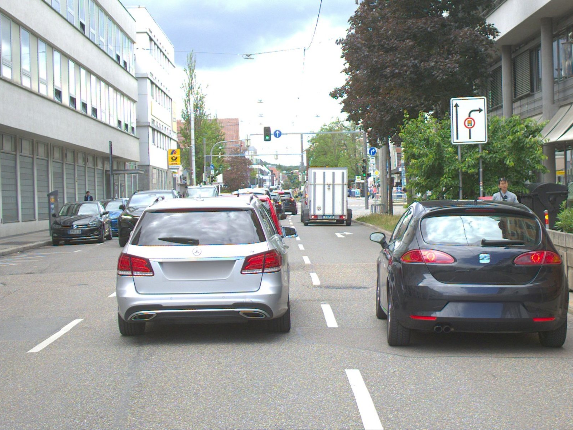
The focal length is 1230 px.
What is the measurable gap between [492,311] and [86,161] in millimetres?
53207

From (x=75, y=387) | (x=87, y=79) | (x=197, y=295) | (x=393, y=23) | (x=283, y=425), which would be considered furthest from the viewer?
(x=87, y=79)

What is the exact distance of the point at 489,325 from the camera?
1100 cm

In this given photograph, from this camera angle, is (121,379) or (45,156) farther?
(45,156)

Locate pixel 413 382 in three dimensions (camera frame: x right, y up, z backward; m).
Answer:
(1.03, -1.35, -9.93)

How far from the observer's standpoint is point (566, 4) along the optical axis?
38643 mm

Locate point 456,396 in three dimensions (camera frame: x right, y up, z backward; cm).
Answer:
(128, -136, -922)

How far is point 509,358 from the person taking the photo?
1132cm

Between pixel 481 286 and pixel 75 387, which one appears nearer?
pixel 75 387

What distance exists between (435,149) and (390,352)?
21.1 metres

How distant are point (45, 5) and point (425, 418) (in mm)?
42293

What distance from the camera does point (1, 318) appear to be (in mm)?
16306

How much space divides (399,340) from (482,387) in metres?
2.01

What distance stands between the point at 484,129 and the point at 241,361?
20.9 metres

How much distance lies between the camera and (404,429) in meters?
7.93

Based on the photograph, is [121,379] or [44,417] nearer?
[44,417]

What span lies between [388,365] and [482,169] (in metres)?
20.4

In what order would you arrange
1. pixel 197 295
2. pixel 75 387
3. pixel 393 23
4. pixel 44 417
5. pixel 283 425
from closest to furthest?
pixel 283 425, pixel 44 417, pixel 75 387, pixel 197 295, pixel 393 23

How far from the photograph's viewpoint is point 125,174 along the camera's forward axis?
76.6m

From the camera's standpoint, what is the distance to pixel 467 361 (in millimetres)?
11087

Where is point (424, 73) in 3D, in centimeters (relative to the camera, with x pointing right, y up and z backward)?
(424, 433, -3779)

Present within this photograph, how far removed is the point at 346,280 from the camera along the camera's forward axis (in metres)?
20.6

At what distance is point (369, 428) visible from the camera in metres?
8.00
